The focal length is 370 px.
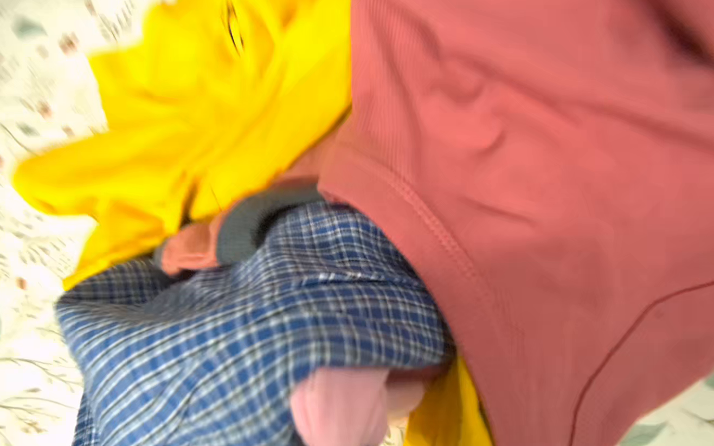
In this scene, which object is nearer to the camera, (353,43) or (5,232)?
(353,43)

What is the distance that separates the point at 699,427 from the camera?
0.724 ft

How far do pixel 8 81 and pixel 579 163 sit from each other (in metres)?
0.426

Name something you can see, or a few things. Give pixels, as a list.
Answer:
- pale pink cloth [336,406]
- blue checked shirt [226,328]

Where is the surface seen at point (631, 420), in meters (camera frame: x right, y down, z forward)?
(0.144, 0.098, 0.200)

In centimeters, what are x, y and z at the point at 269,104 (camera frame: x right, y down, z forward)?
(-5.0, -6.1, 20.2)

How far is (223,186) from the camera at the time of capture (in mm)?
197

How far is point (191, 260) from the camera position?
0.166 metres

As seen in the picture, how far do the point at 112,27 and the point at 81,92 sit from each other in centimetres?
6.2

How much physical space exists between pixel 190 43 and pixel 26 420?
0.840ft

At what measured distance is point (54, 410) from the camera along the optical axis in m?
0.225

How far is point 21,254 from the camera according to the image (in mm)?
255

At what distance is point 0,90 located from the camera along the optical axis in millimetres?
293

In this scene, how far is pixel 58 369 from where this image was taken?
0.232 metres

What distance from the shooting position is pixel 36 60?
30.0 cm

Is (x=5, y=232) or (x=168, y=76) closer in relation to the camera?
(x=168, y=76)

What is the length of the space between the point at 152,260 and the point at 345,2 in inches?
6.41
